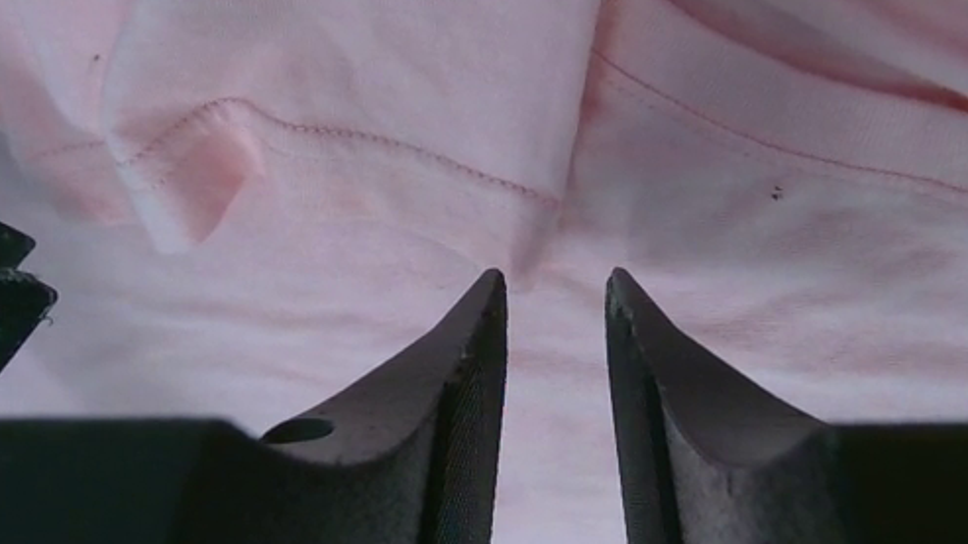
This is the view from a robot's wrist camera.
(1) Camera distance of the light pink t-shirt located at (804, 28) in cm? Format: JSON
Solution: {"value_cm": 11.6}
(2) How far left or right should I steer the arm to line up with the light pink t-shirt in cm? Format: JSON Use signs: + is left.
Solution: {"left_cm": -3.8}
